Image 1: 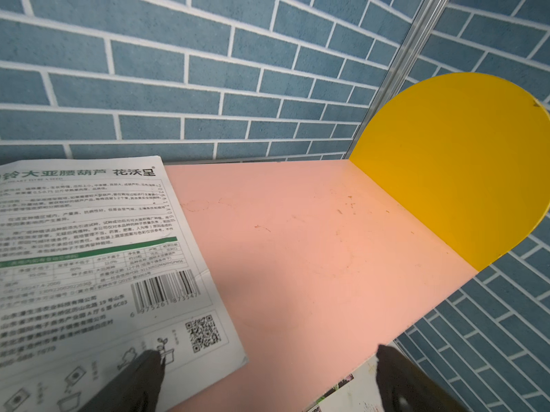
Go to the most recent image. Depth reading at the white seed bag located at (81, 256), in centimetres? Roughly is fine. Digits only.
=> 13
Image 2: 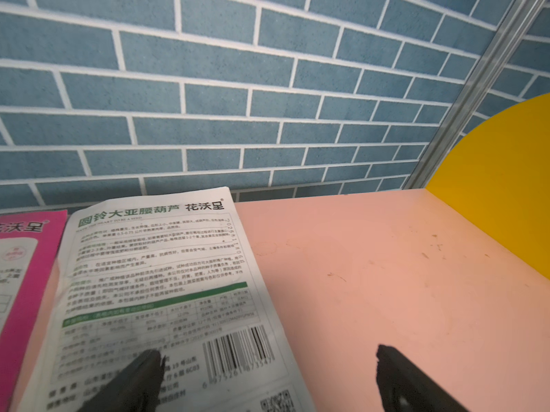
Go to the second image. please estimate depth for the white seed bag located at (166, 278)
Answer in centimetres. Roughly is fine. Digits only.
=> 14
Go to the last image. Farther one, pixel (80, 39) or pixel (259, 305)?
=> pixel (80, 39)
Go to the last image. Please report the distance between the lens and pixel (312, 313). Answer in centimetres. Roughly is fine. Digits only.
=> 14
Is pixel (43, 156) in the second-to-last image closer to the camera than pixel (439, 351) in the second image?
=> no
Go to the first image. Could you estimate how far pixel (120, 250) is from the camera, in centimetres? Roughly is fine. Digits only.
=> 14
